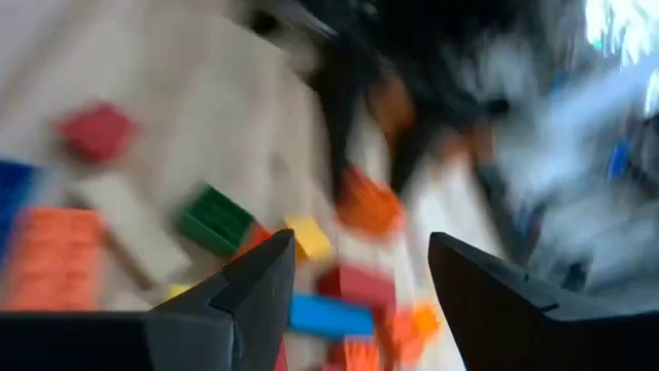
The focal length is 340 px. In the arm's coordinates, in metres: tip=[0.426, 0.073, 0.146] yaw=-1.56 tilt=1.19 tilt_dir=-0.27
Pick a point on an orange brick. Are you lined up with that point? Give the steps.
Orange brick: at (355, 355)
Going straight down, the gripper lands at: (211, 356)
Error right in the image ≈ 0.096 m
Error up in the image ≈ 0.014 m
Image right, in the arm's axes = (cos(yaw), sin(yaw)) = (cos(-1.56), sin(-1.56)) = (0.011, -1.000)
Image up, in the arm's axes = (-sin(yaw), cos(yaw)) = (1.000, 0.011)
Move = error right * image right + error up * image up = 0.096 * (0.011, -1.000) + 0.014 * (1.000, 0.011) = (0.015, -0.096) m
New position = tip + move = (0.426, 0.073) + (0.015, -0.096) = (0.441, -0.023) m
Length of the move = sqrt(0.015^2 + (-0.096)^2) = 0.097 m
Lined up (within 0.02 m)? 0.097 >= 0.02, so no
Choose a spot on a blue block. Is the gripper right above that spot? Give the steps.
Blue block: at (325, 317)
Going straight down, the gripper lands at: (211, 356)
Error right in the image ≈ 0.072 m
Error up in the image ≈ 0.036 m
Image right, in the arm's axes = (cos(yaw), sin(yaw)) = (cos(-1.56), sin(-1.56)) = (0.011, -1.000)
Image up, in the arm's axes = (-sin(yaw), cos(yaw)) = (1.000, 0.011)
Move = error right * image right + error up * image up = 0.072 * (0.011, -1.000) + 0.036 * (1.000, 0.011) = (0.037, -0.072) m
New position = tip + move = (0.426, 0.073) + (0.037, -0.072) = (0.463, 0.001) m
Length of the move = sqrt(0.037^2 + (-0.072)^2) = 0.081 m
Lined up (within 0.02 m)? 0.081 >= 0.02, so no
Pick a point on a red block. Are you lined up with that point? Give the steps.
Red block: at (99, 130)
Going straight down, the gripper lands at: (211, 356)
Error right in the image ≈ -0.111 m
Error up in the image ≈ 0.107 m
Image right, in the arm's axes = (cos(yaw), sin(yaw)) = (cos(-1.56), sin(-1.56)) = (0.011, -1.000)
Image up, in the arm's axes = (-sin(yaw), cos(yaw)) = (1.000, 0.011)
Move = error right * image right + error up * image up = -0.111 * (0.011, -1.000) + 0.107 * (1.000, 0.011) = (0.106, 0.112) m
New position = tip + move = (0.426, 0.073) + (0.106, 0.112) = (0.532, 0.185) m
Length of the move = sqrt(0.106^2 + 0.112^2) = 0.154 m
Lined up (within 0.02 m)? 0.154 >= 0.02, so no
